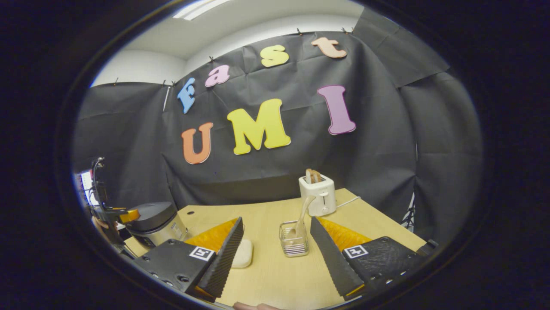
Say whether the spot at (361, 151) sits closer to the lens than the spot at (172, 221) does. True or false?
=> False
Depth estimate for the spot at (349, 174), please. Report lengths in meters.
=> 0.715 m
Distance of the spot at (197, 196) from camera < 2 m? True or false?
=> True
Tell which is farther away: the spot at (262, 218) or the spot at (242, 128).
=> The spot at (242, 128)
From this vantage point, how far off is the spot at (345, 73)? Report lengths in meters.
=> 0.556 m
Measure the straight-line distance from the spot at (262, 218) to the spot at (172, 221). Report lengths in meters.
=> 0.400 m
